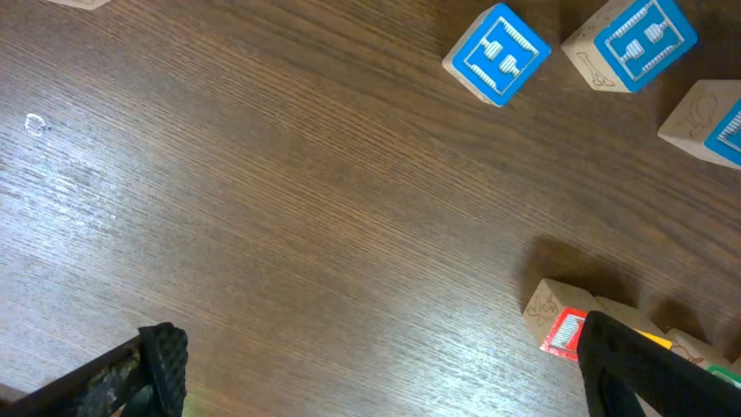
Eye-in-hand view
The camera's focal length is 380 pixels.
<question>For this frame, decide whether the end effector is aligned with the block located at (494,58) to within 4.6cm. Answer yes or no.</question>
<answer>No</answer>
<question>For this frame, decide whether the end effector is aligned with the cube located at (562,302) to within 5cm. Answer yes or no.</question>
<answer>No</answer>
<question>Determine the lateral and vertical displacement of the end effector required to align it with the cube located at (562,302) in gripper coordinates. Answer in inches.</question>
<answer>Right by 4.0in, down by 2.3in</answer>
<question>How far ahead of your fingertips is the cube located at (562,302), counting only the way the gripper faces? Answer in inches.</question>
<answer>3.3in</answer>
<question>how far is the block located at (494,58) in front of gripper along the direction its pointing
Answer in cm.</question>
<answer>9.5cm</answer>
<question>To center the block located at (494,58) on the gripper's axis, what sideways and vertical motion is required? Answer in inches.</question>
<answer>Right by 2.0in, up by 2.4in</answer>
